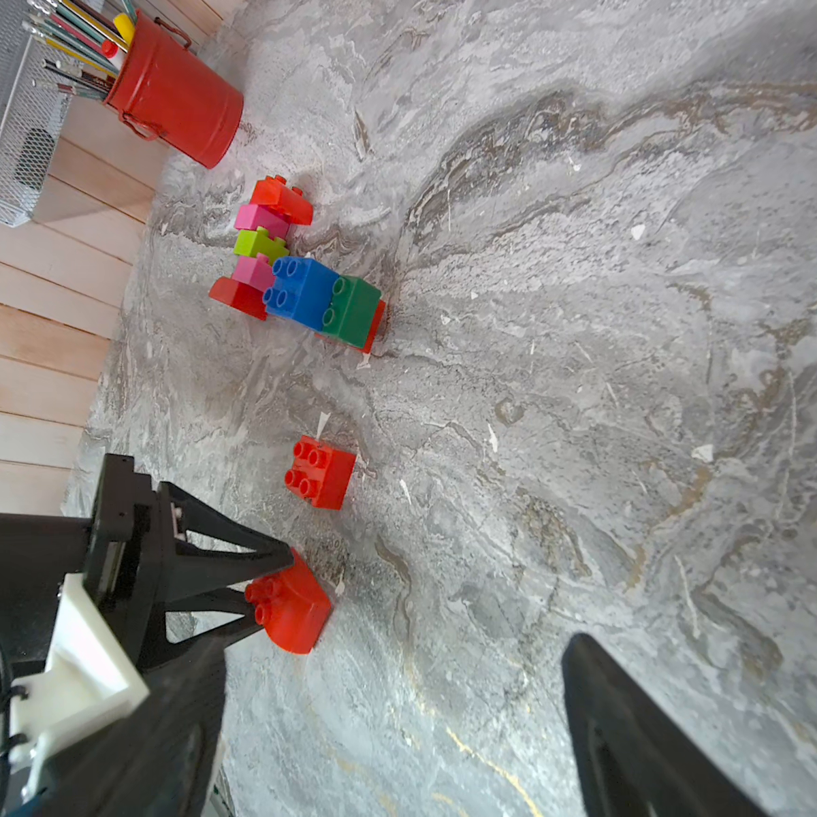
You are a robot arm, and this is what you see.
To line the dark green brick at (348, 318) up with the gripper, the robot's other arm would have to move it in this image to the right.
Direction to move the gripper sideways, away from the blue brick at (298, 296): right.
